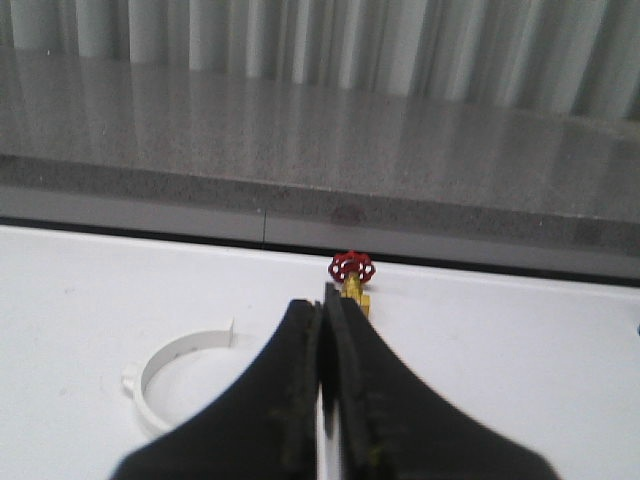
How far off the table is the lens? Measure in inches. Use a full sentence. The camera is 12.5 in above the table.
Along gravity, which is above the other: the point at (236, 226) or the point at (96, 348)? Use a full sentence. Of the point at (236, 226) and the point at (96, 348), the point at (236, 226) is higher.
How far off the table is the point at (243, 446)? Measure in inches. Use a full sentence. Measured up from the table, the point at (243, 446) is at 10.4 in.
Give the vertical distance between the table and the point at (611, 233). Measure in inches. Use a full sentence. The point at (611, 233) is 3.0 in above the table.
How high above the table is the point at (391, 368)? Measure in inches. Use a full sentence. Measured up from the table, the point at (391, 368) is at 10.2 in.
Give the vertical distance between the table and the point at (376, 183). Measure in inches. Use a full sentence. The point at (376, 183) is 3.7 in above the table.
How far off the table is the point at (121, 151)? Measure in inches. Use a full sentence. Relative to the table, the height of the point at (121, 151) is 3.7 in.
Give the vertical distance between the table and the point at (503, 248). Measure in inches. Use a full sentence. Relative to the table, the height of the point at (503, 248) is 1.4 in.
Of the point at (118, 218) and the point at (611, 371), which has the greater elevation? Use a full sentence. Of the point at (118, 218) and the point at (611, 371), the point at (118, 218) is higher.
